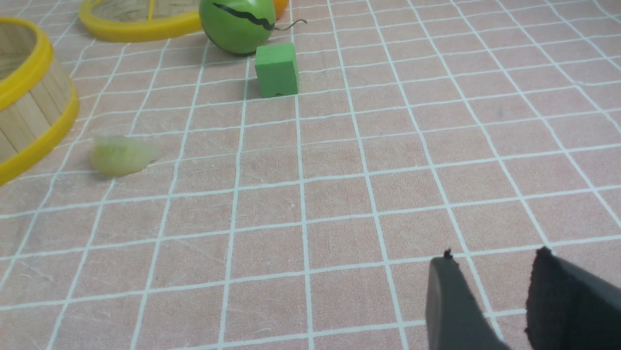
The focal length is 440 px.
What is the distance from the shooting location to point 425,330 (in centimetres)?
24.3

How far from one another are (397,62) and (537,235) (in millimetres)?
237

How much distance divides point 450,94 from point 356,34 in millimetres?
155

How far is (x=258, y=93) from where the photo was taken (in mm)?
431

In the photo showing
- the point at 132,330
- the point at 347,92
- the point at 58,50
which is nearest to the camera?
the point at 132,330

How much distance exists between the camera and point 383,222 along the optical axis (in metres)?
0.300

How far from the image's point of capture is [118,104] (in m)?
0.433

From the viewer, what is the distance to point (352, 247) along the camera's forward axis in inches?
11.30

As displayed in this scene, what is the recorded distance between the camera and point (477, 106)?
0.385m

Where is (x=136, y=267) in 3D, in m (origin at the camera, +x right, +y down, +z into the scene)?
(-0.120, 0.055, 0.289)

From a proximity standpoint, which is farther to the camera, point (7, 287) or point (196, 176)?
point (196, 176)

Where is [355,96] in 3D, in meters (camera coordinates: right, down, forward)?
(0.034, -0.082, 0.413)

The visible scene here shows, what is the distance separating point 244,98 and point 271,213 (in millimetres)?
155

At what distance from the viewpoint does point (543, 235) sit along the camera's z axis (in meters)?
0.282

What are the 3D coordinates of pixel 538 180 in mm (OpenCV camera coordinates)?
(157, -2, 316)

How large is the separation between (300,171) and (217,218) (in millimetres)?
73

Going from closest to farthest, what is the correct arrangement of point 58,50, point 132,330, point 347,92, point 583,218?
point 132,330 < point 583,218 < point 347,92 < point 58,50

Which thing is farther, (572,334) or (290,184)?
(290,184)

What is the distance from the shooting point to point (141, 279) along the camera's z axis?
0.922ft

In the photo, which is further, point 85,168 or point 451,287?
point 85,168

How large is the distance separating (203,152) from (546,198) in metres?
0.265

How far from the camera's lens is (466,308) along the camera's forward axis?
0.285 ft

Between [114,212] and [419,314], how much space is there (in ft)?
0.748
